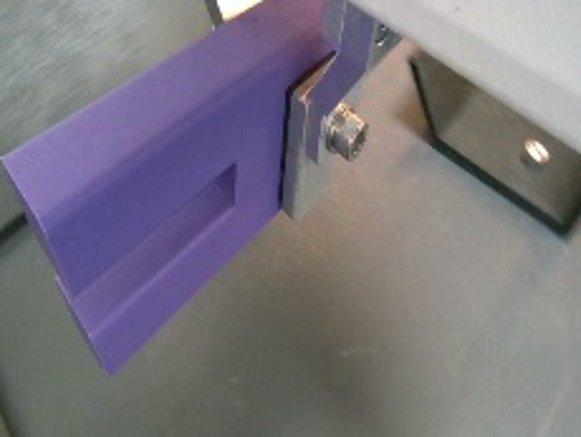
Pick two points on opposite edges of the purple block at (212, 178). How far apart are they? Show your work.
Actual size ≈ 5.7 cm
Endpoints: (149, 72), (249, 239)
Size in pixels = √((249 - 149)² + (239 - 72)²) = 195 px
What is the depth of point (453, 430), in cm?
16.7
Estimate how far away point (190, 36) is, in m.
0.28
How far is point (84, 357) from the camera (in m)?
0.20
